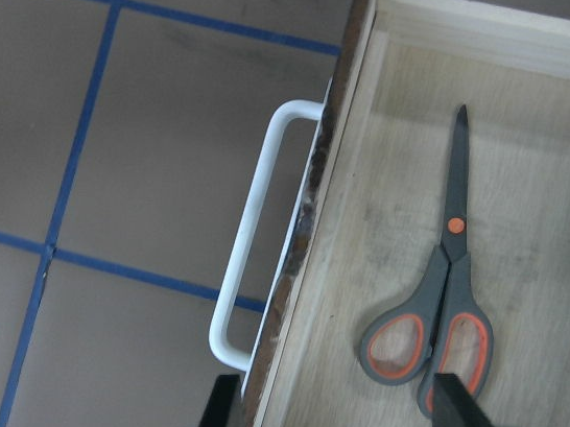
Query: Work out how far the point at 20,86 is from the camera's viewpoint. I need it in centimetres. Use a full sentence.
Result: Along the camera's viewing axis, the point at 20,86 is 46.0 cm out.
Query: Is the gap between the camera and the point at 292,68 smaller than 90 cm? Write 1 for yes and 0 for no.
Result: 1
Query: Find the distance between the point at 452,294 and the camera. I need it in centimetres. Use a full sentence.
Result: In this image, the depth of the point at 452,294 is roughly 29.6 cm.
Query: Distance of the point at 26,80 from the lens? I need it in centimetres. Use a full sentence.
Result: The distance between the lens and the point at 26,80 is 46.0 cm.
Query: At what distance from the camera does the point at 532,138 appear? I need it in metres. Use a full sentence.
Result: Seen from the camera, the point at 532,138 lies at a depth of 0.309 m.
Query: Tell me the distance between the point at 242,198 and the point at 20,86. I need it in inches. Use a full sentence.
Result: The straight-line distance between the point at 242,198 and the point at 20,86 is 9.3 in.
